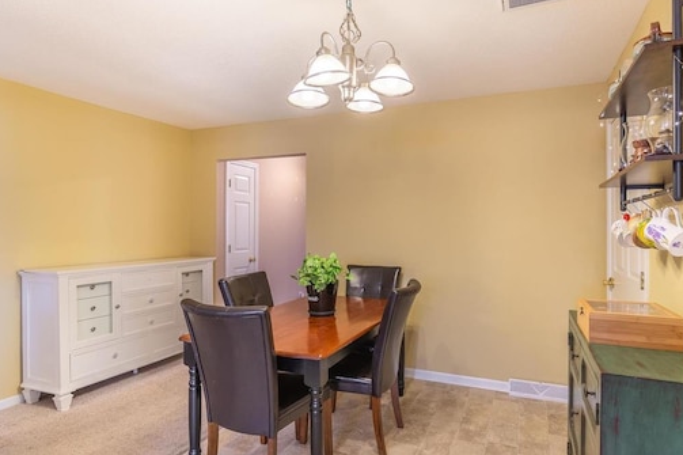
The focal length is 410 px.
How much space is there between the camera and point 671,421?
1066mm

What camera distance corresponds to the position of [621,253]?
2.55 m

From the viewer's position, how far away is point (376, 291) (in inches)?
134

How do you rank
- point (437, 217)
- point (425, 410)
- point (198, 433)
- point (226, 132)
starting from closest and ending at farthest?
point (198, 433), point (425, 410), point (437, 217), point (226, 132)

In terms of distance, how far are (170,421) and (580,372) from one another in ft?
8.49

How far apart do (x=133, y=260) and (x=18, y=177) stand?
1202 mm

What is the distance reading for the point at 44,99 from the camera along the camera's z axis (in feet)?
11.1

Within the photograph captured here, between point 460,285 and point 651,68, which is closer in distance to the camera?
point 651,68

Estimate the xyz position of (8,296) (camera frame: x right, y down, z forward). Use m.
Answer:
(-2.47, 0.52, 3.18)

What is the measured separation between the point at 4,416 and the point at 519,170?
423cm

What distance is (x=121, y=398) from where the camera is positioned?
10.7ft

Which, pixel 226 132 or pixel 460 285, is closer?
pixel 460 285

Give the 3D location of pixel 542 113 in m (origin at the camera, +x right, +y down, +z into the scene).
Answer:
(1.61, -0.91, 3.16)

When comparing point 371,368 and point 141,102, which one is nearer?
point 371,368

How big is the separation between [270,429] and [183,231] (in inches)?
131

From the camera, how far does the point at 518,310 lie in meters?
3.25

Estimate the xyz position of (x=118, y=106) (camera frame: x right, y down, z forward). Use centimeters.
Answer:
(-204, -112, 386)

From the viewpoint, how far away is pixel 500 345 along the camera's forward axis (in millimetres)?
3305

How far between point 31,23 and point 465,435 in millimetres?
3496

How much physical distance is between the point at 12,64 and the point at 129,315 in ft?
6.69

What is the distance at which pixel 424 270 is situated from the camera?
141 inches

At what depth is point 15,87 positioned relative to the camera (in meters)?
3.20

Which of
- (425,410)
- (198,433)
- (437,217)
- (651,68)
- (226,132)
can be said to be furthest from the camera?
(226,132)
